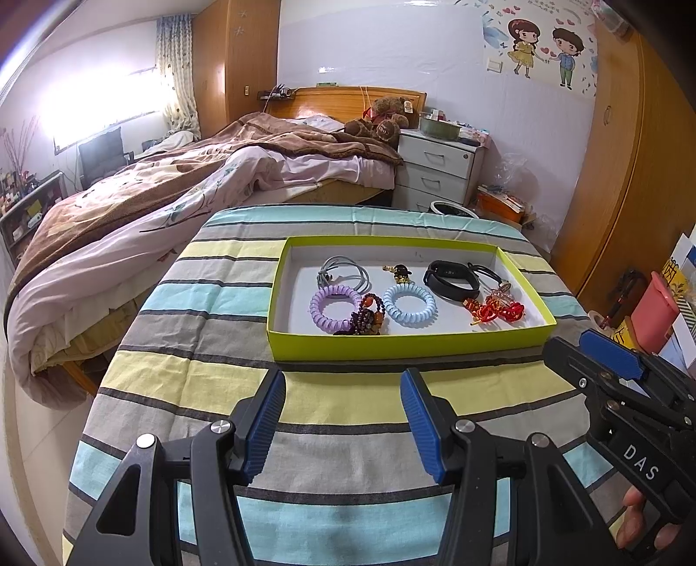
[request] How far is the spot at (x=226, y=128) from where the picture was taken?
[reply] 167.8 centimetres from the camera.
[request] Not the pixel distance, the real one: how far is the spot at (x=415, y=392) from the spot at (x=383, y=474)?
[reply] Best guess: 9.8 centimetres.
[request] Could you estimate how far the spot at (x=370, y=242) is from the camera?
[reply] 31.2 centimetres or so.
[request] Depth reading at the spot at (x=277, y=402)?
[reply] Somewhere near 9.8 centimetres.
[request] Determine whether the spot at (x=415, y=392) is positioned farther from the camera than the spot at (x=507, y=114).
[reply] No.
[request] What's the camera depth reading for the spot at (x=413, y=215)?
[reply] That's 43.0 centimetres.
[request] Roughly how far is the spot at (x=226, y=128) from the spot at (x=413, y=215) in the actual scene?
[reply] Roughly 209.9 centimetres.
[request] I want to know how far the spot at (x=277, y=402) is from the spot at (x=370, y=242).
[reply] I get 24.8 centimetres.
